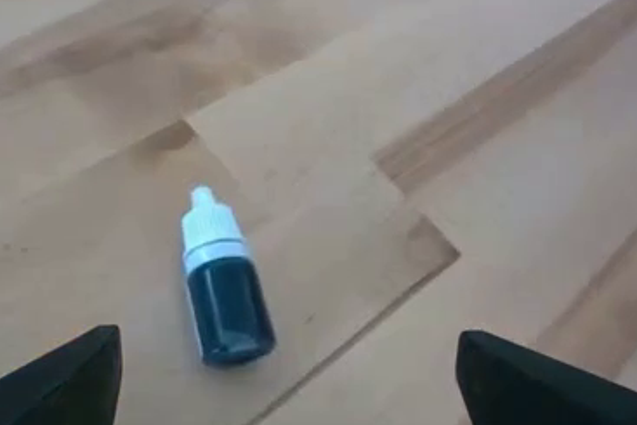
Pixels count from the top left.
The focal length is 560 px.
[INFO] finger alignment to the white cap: 1.8cm left / 1.1cm up
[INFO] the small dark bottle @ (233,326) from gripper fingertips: 2.8cm
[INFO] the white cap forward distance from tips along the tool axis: 4.1cm
